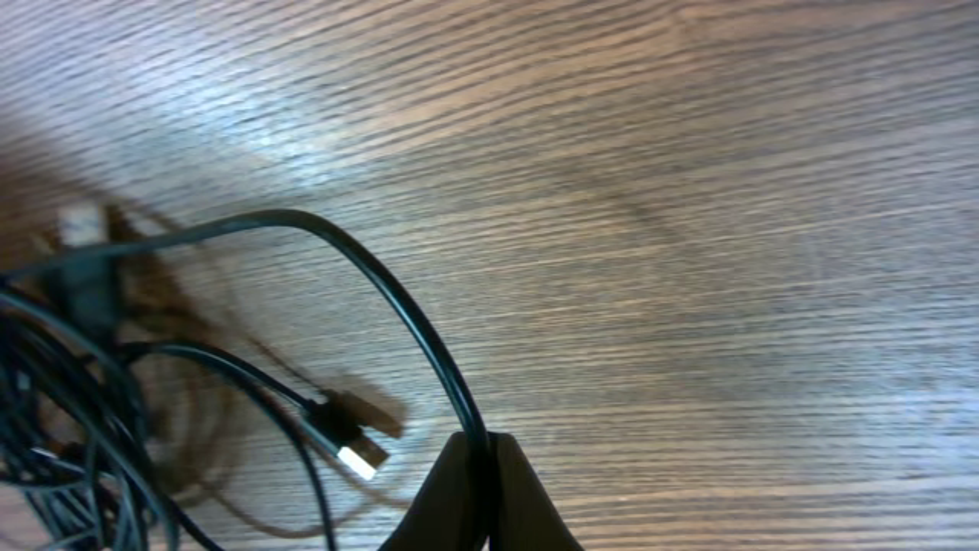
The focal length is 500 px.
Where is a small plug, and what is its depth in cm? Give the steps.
Pixel: (331, 426)
Endpoints: (313, 404), (373, 475)
Apparent size = √((373 - 313)² + (475 - 404)²) = 93 px
Real size ≈ 3.1 cm
Depth = focal length × real size / apparent size = 500 × 3.1 / 93 = 16.7 cm
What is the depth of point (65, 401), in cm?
17.1
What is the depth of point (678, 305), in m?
0.13
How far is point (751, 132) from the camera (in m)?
0.12
